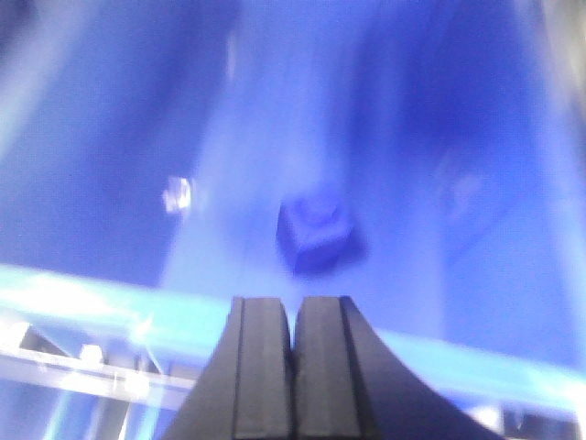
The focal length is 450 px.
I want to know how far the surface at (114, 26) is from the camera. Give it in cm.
36.6 centimeters

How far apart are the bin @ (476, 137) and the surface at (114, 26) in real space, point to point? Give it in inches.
12.8 inches

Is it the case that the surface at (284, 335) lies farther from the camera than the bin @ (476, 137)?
No

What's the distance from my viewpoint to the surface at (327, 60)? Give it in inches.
23.0 inches

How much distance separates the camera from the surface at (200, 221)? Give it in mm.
431 millimeters

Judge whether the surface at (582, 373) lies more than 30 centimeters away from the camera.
No

